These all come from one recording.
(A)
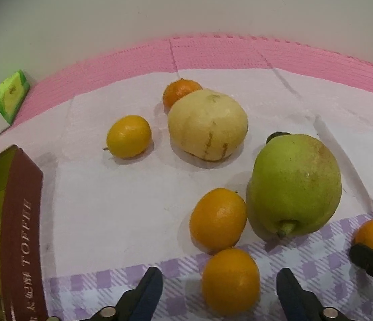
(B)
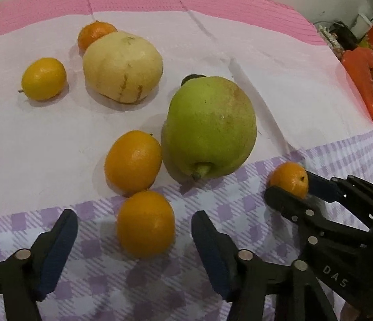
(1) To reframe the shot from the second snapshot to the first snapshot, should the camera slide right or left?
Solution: left
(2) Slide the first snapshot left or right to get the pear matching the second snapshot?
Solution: left
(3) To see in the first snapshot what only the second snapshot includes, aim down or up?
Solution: down
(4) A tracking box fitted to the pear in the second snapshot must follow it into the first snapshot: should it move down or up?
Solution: down
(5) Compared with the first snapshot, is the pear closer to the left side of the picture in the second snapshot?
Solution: yes
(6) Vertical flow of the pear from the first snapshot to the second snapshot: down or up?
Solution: up
